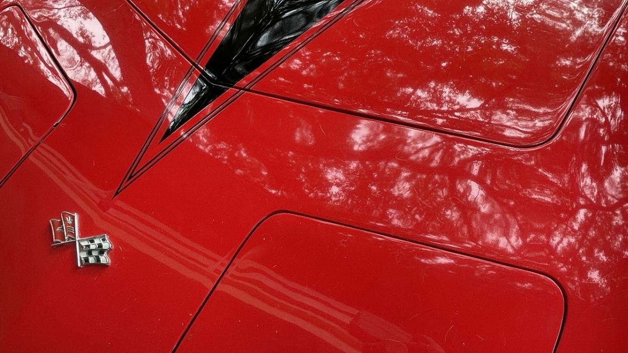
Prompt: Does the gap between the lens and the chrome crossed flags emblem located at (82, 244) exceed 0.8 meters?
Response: Yes.

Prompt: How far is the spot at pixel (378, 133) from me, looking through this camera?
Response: That's 1.36 meters.

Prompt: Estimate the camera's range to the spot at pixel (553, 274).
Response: Roughly 1.22 meters.

